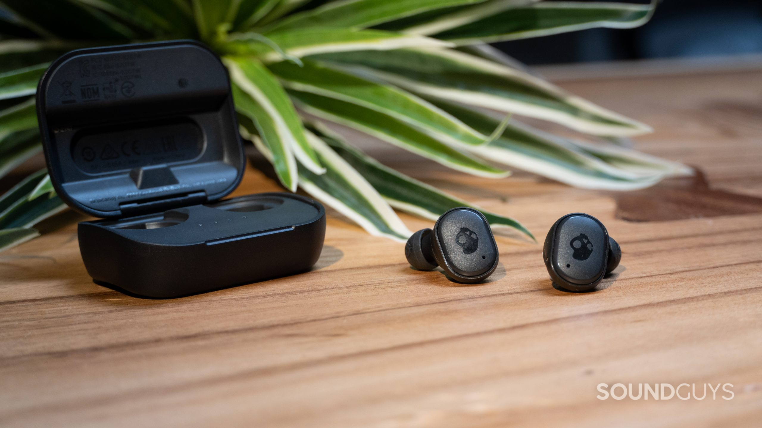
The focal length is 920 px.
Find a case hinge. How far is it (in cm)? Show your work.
Location: (162, 203)
Edges: (120, 209), (206, 196)
Span in pixels = √((206 - 120)² + (209 - 196)²) = 87 px
Real span ≈ 2.5 cm
Distance from the camera = focal length × real span / span in pixels = 920 × 2.5 / 87 = 26.4 cm
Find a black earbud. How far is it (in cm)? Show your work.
Location: (456, 246)
Edges: (404, 246), (497, 246)
Span in pixels = 497 - 404 = 93 px
Real span ≈ 2.4 cm
Distance from the camera = focal length × real span / span in pixels = 920 × 2.4 / 93 = 23.7 cm
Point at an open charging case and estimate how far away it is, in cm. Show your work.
Location: (165, 173)
Edges: (59, 58), (260, 278)
Span in pixels = √((260 - 59)² + (278 - 58)²) = 298 px
Real span ≈ 8.4 cm
Distance from the camera = focal length × real span / span in pixels = 920 × 8.4 / 298 = 25.9 cm
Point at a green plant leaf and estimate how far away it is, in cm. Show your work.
Location: (485, 87)
Edges: (315, 57), (649, 128)
Span in pixels = √((649 - 315)² + (128 - 57)²) = 341 px
Real span ≈ 12.6 cm
Distance from the camera = focal length × real span / span in pixels = 920 × 12.6 / 341 = 34.0 cm
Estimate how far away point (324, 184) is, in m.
0.298
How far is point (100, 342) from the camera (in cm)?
21.7
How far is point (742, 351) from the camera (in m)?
0.208
